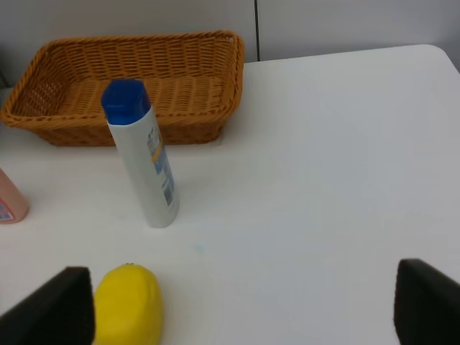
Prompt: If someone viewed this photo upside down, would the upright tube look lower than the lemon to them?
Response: Yes

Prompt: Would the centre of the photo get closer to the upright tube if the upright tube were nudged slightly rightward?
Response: Yes

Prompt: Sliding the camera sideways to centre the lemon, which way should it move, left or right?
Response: Left

